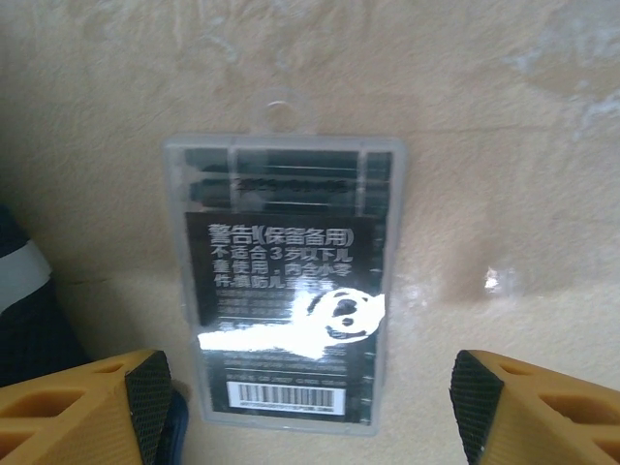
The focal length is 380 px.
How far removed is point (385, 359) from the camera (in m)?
0.12

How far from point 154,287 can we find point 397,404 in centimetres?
8.5

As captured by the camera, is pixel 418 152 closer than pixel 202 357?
Yes

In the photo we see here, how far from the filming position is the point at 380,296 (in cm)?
10.1

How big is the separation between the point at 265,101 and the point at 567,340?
0.347ft

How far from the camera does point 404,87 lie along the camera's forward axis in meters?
0.09

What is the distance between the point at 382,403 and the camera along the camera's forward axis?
0.12 meters

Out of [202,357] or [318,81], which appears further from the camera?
[202,357]

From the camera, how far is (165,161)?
0.322 ft

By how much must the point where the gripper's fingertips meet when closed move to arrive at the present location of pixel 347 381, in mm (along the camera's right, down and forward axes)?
(11, 10, 18)

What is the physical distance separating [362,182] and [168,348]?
0.08 meters

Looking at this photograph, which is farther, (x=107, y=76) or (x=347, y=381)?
(x=347, y=381)

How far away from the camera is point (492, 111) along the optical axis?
0.283 feet

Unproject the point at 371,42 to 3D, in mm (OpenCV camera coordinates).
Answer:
(14, -41, 83)

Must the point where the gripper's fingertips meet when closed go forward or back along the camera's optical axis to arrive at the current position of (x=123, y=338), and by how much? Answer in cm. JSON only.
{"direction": "forward", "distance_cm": 2.9}

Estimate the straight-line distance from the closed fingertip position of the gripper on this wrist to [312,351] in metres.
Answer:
0.01

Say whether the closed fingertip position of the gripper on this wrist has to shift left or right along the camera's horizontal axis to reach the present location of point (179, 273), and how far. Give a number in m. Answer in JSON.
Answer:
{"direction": "left", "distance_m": 0.038}

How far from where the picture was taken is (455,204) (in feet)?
0.31

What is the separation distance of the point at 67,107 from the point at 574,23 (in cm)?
11.7

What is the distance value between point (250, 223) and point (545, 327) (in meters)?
0.09

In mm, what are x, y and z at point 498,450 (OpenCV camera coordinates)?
(37, 43, 73)

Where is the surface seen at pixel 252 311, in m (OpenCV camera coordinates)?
(-0.015, 0.023, 0.106)

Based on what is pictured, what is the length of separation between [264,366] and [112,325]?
0.05m

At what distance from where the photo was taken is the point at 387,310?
0.353 ft

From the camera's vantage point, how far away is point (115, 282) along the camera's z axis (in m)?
0.11
